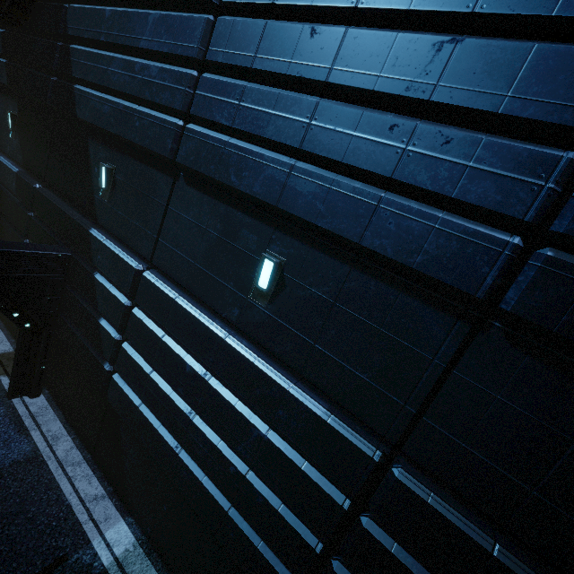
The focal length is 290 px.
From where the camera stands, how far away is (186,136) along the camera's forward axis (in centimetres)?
555

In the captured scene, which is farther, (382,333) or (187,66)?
(187,66)

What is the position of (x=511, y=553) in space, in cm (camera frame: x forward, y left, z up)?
(325, -254, -302)

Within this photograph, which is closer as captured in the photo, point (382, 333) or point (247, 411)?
point (382, 333)

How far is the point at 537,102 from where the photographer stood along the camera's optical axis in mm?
2963

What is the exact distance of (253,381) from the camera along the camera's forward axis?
4891mm

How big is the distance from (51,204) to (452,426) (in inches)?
436

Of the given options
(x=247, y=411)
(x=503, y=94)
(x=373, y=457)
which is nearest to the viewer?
(x=503, y=94)

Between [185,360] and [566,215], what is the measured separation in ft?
19.8

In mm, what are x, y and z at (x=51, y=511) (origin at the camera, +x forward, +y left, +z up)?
(6672, 5473, -5223)

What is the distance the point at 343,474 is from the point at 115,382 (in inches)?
228

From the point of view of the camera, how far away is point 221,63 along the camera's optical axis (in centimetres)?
509

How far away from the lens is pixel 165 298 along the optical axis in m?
5.99

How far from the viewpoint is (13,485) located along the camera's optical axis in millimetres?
6828

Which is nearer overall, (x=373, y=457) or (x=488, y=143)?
(x=488, y=143)

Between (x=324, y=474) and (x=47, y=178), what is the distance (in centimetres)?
1129

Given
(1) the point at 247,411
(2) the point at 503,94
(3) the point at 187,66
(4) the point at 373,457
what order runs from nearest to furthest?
(2) the point at 503,94 → (4) the point at 373,457 → (1) the point at 247,411 → (3) the point at 187,66

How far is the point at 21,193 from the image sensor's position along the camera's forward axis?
31.2 ft

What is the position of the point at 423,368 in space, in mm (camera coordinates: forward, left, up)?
(3754, -1789, -1062)

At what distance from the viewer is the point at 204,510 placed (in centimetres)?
555

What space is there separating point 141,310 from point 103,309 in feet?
4.55

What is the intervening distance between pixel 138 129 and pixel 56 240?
14.9 ft

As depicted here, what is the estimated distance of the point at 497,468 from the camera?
338 centimetres
